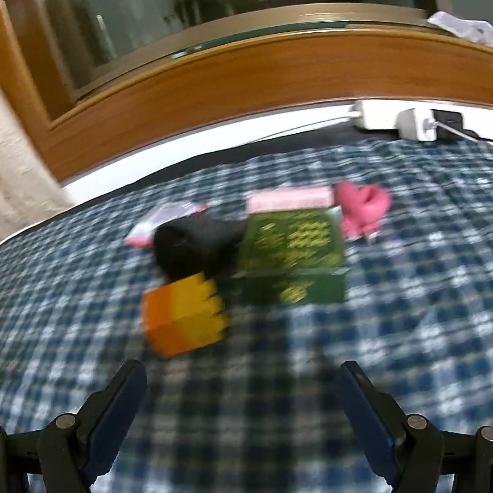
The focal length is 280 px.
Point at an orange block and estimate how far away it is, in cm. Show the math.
Position in the image: (185, 314)
Edges: (143, 330), (222, 303)
Span in pixels = √((222 − 143)² + (330 − 303)²) = 83 px
Real span ≈ 4.8 cm
Depth = focal length × real span / span in pixels = 280 × 4.8 / 83 = 16.2 cm
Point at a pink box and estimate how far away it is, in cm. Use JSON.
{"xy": [289, 198], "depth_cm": 22.5}
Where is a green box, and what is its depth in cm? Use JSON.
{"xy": [294, 254], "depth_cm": 16.4}
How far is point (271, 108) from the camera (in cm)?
34.2
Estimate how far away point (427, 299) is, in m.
0.149
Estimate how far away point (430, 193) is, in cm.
21.6
